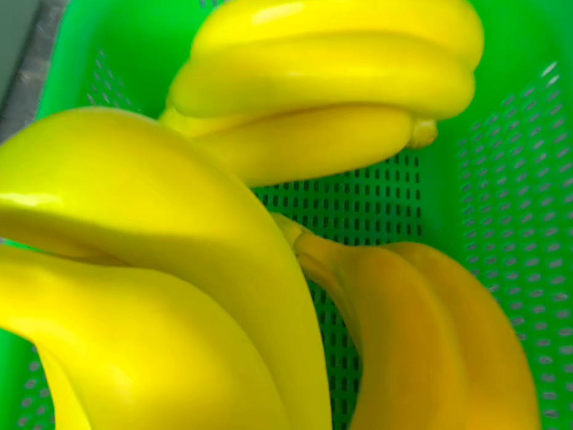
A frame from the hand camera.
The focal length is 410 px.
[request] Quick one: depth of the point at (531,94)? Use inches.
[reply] Around 10.1 inches.
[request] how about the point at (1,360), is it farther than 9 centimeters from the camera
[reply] Yep
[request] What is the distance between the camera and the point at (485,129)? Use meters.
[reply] About 0.282 meters.
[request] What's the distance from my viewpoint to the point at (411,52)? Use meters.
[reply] Its depth is about 0.216 meters.
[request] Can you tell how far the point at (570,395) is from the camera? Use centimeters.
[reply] 20.1 centimeters.
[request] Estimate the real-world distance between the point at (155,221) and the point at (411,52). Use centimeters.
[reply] I get 17.5 centimeters.
